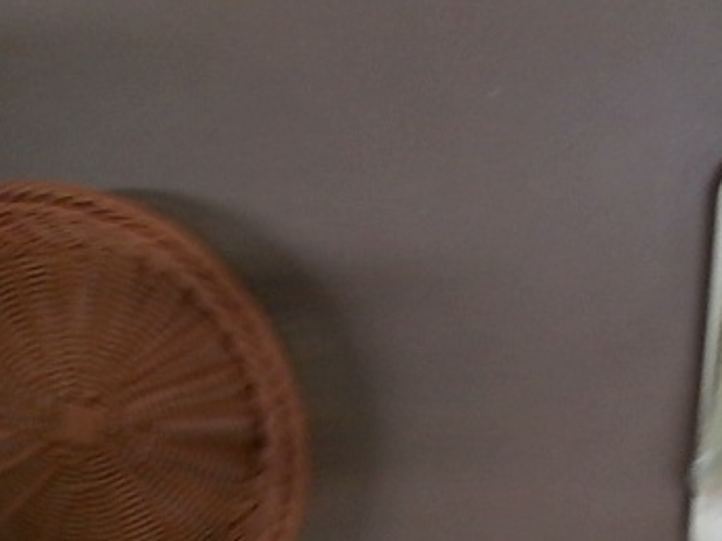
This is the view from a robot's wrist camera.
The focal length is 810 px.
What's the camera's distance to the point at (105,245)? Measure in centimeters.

48.5 cm

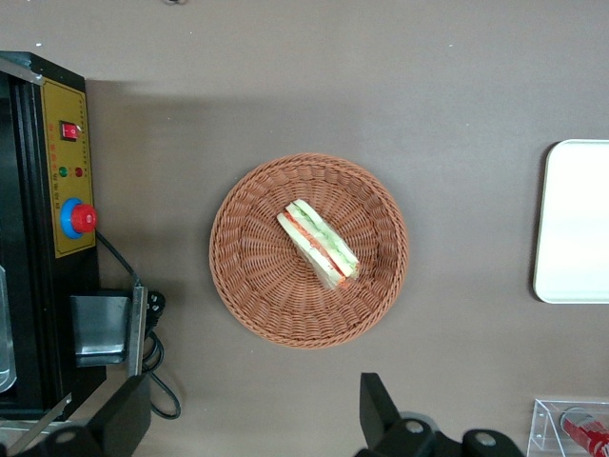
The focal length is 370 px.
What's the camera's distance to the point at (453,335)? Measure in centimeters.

62.1 cm

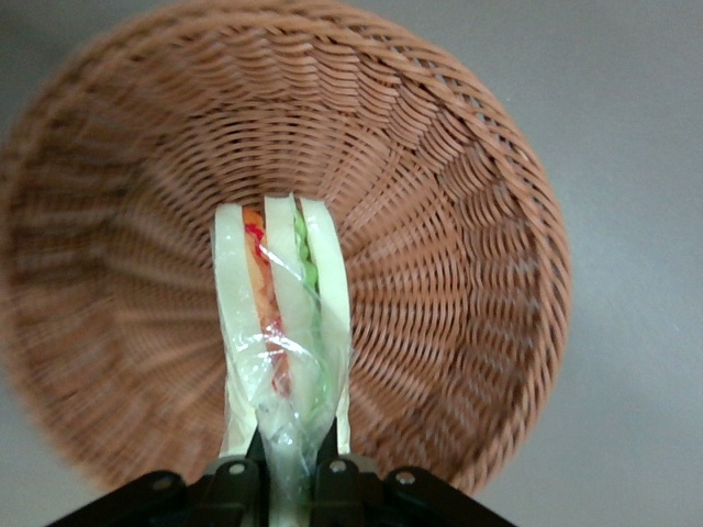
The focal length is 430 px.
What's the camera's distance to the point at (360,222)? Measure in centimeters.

23.8 cm

